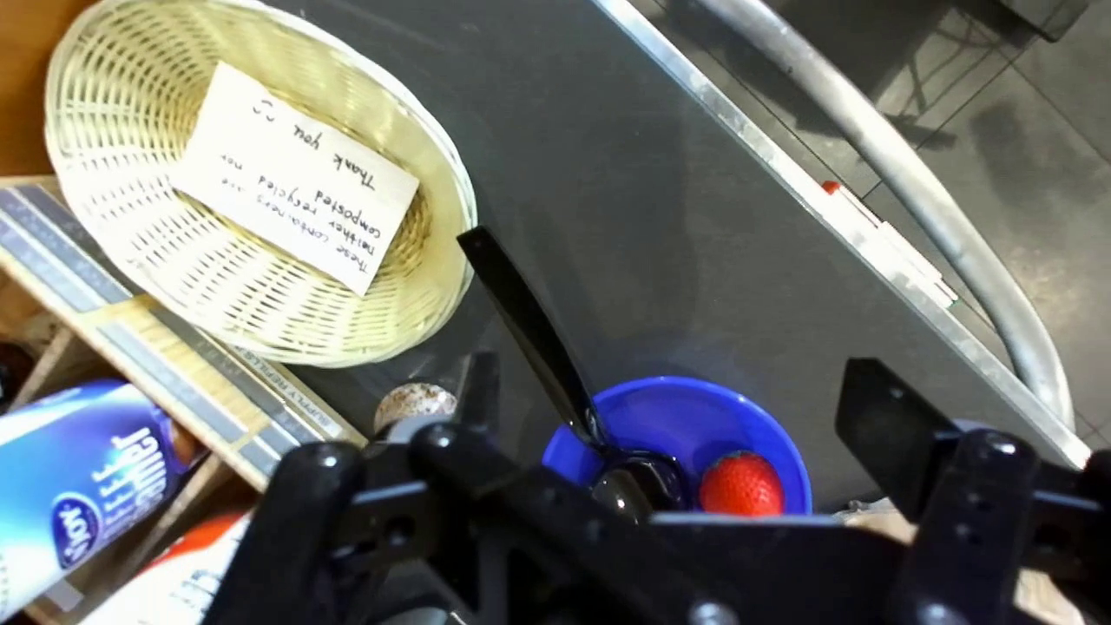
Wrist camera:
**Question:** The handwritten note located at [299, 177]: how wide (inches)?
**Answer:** Roughly 3.0 in.

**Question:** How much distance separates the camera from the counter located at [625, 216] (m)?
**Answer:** It's 0.348 m away.

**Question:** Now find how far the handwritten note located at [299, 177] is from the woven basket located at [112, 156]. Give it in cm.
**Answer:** Close to 9.9 cm.

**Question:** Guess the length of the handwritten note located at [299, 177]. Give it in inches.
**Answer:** around 4.9 in

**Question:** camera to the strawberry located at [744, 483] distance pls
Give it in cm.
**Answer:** Roughly 33.7 cm from the viewpoint.

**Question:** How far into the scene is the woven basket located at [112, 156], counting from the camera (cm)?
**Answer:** 34.7 cm from the camera.

